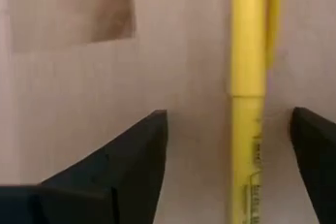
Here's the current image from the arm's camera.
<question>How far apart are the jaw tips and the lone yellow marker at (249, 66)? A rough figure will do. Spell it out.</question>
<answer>Two centimetres.</answer>
